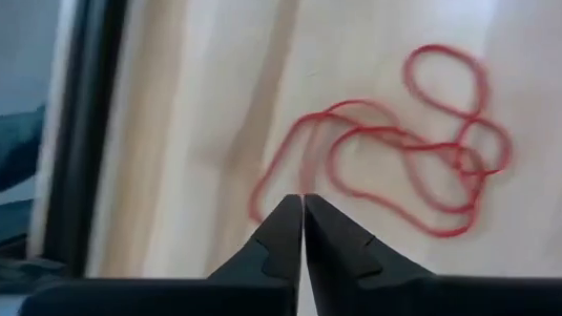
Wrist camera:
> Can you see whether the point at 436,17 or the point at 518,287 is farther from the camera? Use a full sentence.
Of the point at 436,17 and the point at 518,287, the more distant from the viewpoint is the point at 436,17.
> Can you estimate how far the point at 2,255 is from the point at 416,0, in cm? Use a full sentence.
The point at 416,0 and the point at 2,255 sit about 26.6 cm from each other.
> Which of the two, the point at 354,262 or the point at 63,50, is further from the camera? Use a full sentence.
Of the point at 354,262 and the point at 63,50, the one farther from the camera is the point at 63,50.
